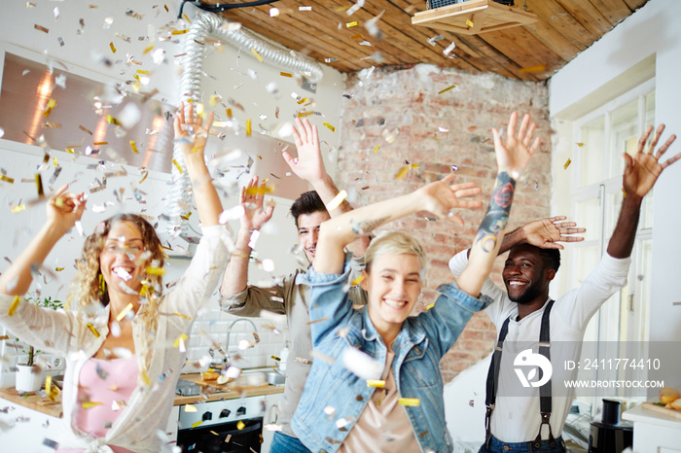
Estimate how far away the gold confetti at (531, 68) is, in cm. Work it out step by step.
Edge pixels: (521, 71), (546, 67)
Actual span ≈ 16.6 cm
Span in pixels = √((546 − 521)² + (71 − 67)²) = 25 px
Focal length ≈ 590 px
Depth = focal length × actual span ÷ span in pixels = 590 × 16.6 ÷ 25 = 391.8 cm
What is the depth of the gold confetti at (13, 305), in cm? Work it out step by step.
Edge pixels: (18, 296), (9, 316)
Actual span ≈ 6.1 cm
Span in pixels = √((18 − 9)² + (316 − 296)²) = 22 px
Depth = focal length × actual span ÷ span in pixels = 590 × 6.1 ÷ 22 = 163.6 cm
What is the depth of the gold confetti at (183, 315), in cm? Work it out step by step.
Edge pixels: (172, 312), (192, 319)
Actual span ≈ 6.3 cm
Span in pixels = √((192 − 172)² + (319 − 312)²) = 21 px
Depth = focal length × actual span ÷ span in pixels = 590 × 6.3 ÷ 21 = 177.0 cm
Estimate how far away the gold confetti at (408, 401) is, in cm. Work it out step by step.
Edge pixels: (398, 401), (420, 402)
Actual span ≈ 5.4 cm
Span in pixels = √((420 − 398)² + (402 − 401)²) = 22 px
Depth = focal length × actual span ÷ span in pixels = 590 × 5.4 ÷ 22 = 144.8 cm
